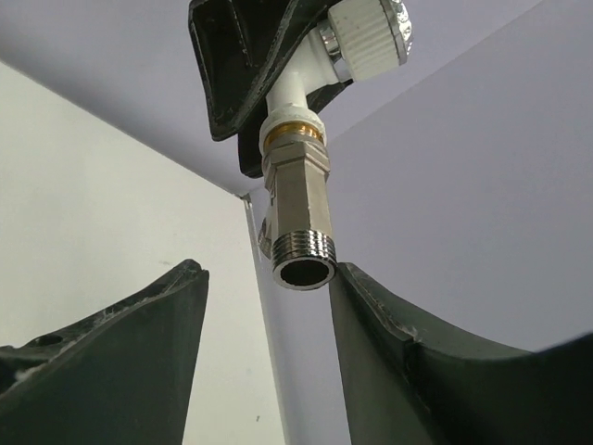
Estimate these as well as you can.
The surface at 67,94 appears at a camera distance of 72.9 cm.
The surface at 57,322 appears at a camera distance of 49.6 cm.
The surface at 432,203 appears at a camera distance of 78.3 cm.
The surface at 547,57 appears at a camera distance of 74.3 cm.
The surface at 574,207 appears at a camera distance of 64.2 cm.
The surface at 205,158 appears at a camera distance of 95.2 cm.
